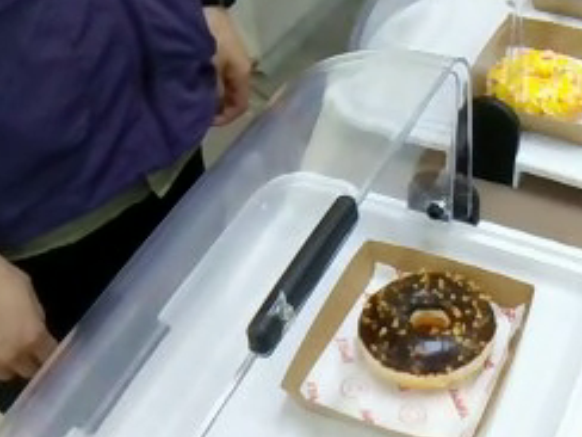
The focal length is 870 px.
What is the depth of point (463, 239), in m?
0.643
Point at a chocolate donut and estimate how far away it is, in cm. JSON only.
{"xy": [428, 325], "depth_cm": 58.3}
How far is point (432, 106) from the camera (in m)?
0.640
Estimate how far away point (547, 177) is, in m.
0.688
